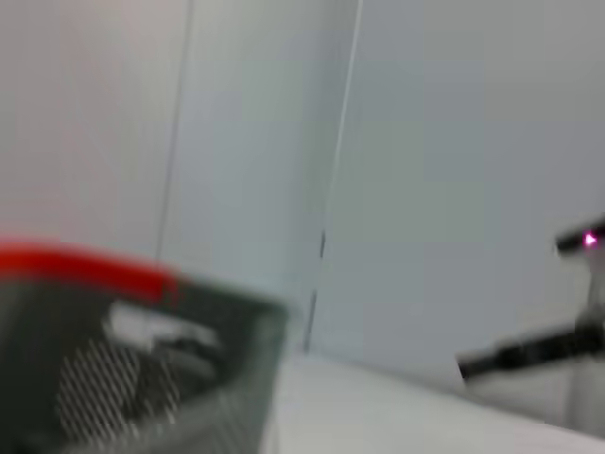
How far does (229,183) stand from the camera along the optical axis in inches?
27.33

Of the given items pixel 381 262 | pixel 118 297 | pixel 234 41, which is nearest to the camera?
pixel 118 297

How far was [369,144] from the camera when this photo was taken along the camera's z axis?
0.938m

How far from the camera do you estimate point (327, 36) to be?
0.852 metres

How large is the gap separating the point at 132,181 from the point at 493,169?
54.1 centimetres

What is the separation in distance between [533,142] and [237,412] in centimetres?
69.4

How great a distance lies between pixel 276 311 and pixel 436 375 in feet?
1.857

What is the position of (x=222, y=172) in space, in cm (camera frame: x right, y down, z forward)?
(-8.7, -6.9, 68.0)

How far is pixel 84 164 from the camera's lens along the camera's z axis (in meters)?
0.504

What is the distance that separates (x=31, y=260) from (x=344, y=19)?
619 millimetres

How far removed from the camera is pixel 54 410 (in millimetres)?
459

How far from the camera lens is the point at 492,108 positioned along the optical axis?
859 millimetres

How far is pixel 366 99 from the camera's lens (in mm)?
943

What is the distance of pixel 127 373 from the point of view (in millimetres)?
445

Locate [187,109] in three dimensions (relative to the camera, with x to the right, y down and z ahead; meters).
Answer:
(-0.115, -0.128, 0.608)

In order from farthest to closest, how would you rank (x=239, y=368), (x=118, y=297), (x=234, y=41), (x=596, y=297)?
(x=596, y=297), (x=234, y=41), (x=118, y=297), (x=239, y=368)

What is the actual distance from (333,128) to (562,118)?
33.1cm

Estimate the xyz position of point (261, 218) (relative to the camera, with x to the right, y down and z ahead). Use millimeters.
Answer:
(-47, -16, 771)

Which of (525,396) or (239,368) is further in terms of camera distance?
(525,396)

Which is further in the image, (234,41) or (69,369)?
(234,41)

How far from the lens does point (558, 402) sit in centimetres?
81.4

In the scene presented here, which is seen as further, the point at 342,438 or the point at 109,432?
the point at 342,438

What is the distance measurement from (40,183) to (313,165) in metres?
0.472
